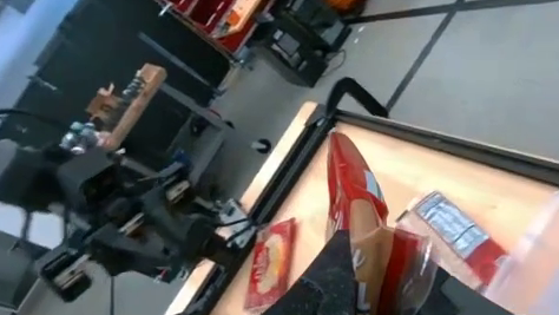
Please report the distance between the lens and the spot at pixel x=224, y=61. Roughly is fine.
The spot at pixel x=224, y=61 sits about 4.7m away.
Work out how far the spot at pixel x=198, y=1 is from the camera's viewpoint. Roughly is fine.
Approximately 4.2m.
I'd like to know which is nearer the camera: the spot at pixel x=306, y=5 or the spot at pixel x=300, y=251.
the spot at pixel x=300, y=251
